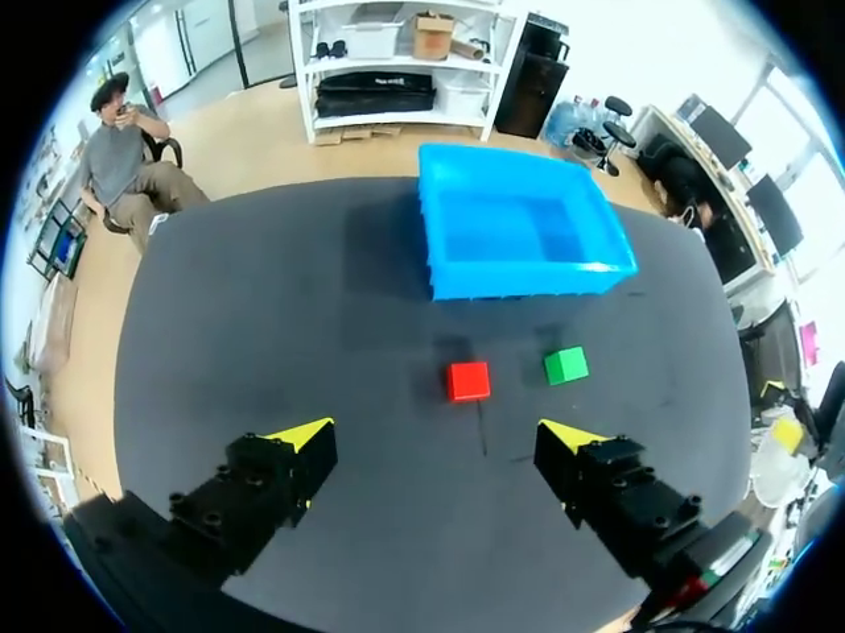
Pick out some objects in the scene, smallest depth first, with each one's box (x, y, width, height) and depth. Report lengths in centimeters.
1. red cube: [448, 361, 43, 41], 21.9 cm
2. green cube: [544, 347, 45, 39], 23.6 cm
3. blue plastic bin: [419, 144, 219, 157], 31.4 cm
4. black bag: [316, 71, 120, 46], 113.5 cm
5. white plastic box: [433, 70, 58, 47], 118.5 cm
6. black stool: [597, 121, 39, 56], 130.8 cm
7. white metal shelf: [313, 108, 173, 21], 132.2 cm
8. large water bottle: [541, 96, 45, 54], 138.2 cm

